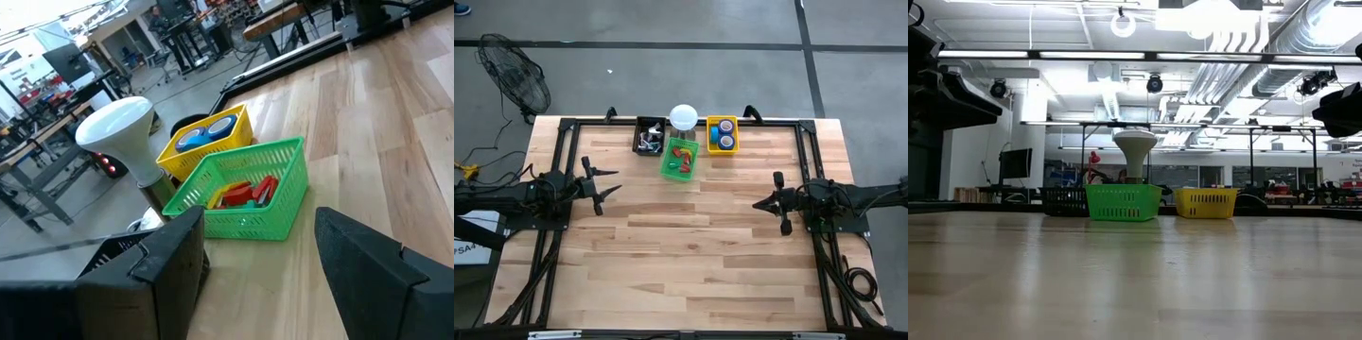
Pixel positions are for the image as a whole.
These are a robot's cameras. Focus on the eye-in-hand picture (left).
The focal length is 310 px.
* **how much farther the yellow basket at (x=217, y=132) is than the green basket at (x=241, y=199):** 0.1 m
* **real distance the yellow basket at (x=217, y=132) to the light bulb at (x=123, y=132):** 0.2 m
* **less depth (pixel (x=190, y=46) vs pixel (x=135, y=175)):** pixel (x=135, y=175)
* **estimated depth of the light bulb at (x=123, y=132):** 0.3 m
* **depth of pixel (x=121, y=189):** 3.1 m
